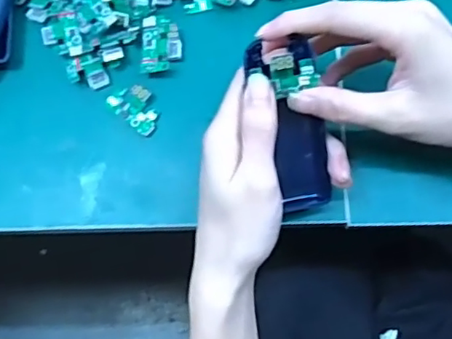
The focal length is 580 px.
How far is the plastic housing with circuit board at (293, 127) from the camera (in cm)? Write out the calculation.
Endpoints: (259, 40), (304, 211)
Physical size: about 10.6 cm
Apparent size = sqrt((304 - 259)^2 + (211 - 40)^2) = 177 px
Depth = focal length * physical size / apparent size = 580 * 10.6 / 177 = 34.7 cm
